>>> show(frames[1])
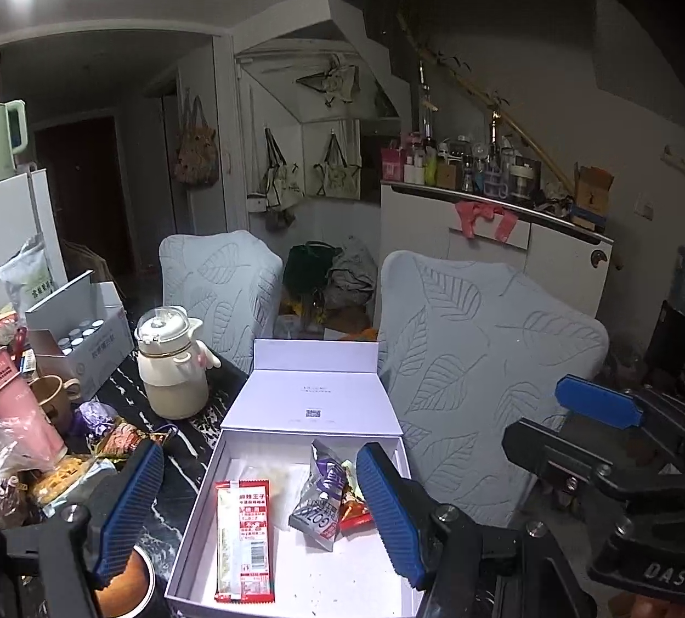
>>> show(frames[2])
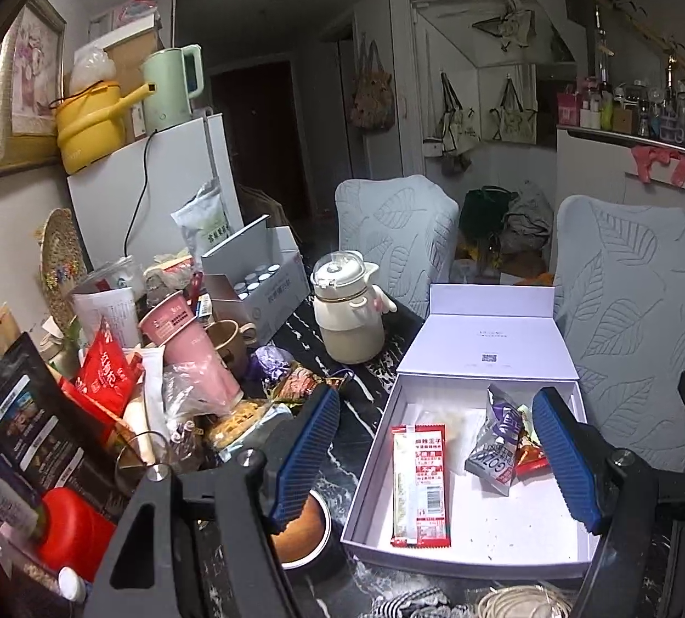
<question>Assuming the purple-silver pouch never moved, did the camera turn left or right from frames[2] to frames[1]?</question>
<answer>right</answer>
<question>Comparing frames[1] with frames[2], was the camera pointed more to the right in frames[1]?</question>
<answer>yes</answer>
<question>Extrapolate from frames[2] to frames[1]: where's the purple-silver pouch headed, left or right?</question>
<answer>left</answer>
